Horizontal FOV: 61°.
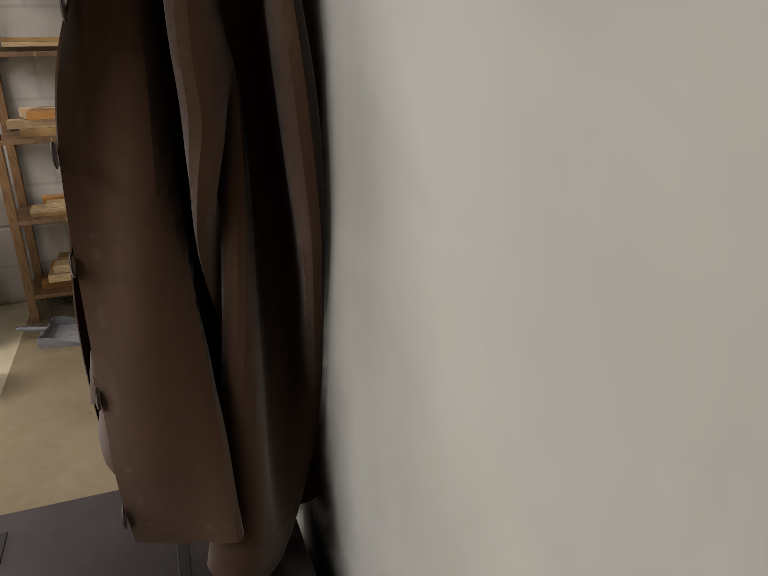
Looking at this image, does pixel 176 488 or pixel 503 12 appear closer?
pixel 503 12

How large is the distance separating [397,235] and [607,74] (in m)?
0.178

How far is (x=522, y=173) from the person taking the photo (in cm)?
21.7

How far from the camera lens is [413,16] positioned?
283 millimetres

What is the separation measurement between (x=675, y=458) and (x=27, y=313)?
3.587m

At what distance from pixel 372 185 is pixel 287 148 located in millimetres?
107

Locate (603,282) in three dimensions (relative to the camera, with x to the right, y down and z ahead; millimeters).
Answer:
(62, -2, 184)

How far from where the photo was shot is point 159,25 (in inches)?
17.54

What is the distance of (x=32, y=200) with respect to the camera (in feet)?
10.657

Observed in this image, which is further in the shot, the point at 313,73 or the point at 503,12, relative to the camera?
the point at 313,73

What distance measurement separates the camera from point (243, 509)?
21.26 inches

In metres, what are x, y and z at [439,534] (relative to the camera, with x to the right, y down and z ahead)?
(0.029, 0.128, 0.340)

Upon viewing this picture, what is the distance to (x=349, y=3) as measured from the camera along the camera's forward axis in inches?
14.26

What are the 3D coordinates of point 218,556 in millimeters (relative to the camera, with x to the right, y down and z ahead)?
(-141, 229, 557)

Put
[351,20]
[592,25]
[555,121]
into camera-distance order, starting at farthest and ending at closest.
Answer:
[351,20] → [555,121] → [592,25]

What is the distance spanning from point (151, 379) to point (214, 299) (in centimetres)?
7.4

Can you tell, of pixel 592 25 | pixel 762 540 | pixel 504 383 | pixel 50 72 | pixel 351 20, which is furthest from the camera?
pixel 50 72

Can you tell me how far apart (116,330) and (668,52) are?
16.55 inches

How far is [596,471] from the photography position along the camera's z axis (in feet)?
0.655

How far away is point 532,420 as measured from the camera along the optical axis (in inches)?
9.16

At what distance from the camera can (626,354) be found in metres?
0.179

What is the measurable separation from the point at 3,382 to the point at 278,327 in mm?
2503

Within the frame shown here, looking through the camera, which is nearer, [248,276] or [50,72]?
[248,276]
